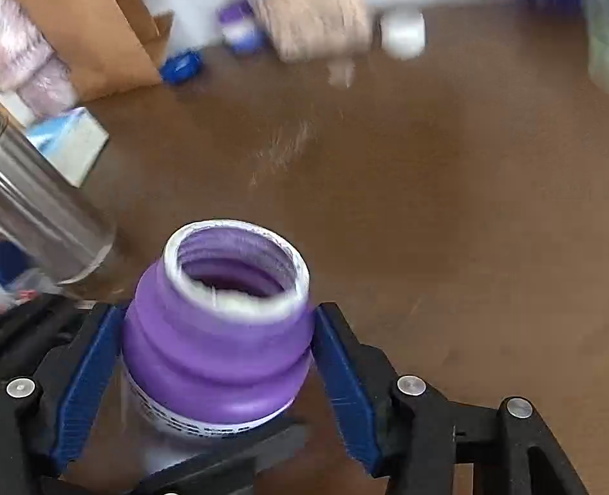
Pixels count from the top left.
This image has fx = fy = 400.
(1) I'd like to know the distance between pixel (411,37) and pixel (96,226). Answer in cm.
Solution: 29.5
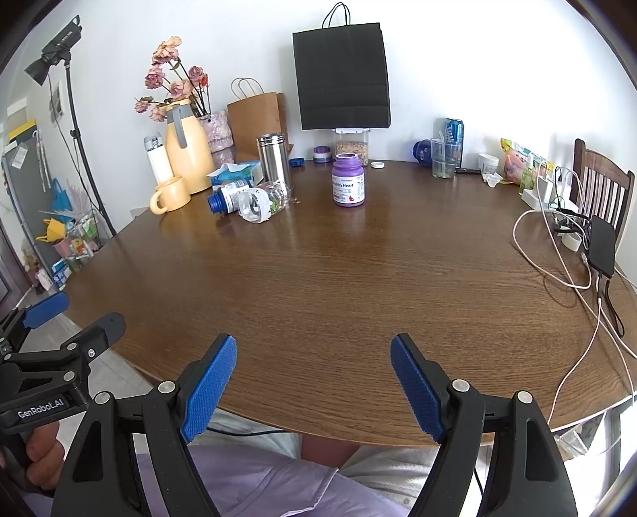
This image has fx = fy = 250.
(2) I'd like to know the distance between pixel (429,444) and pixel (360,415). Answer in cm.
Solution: 6.5
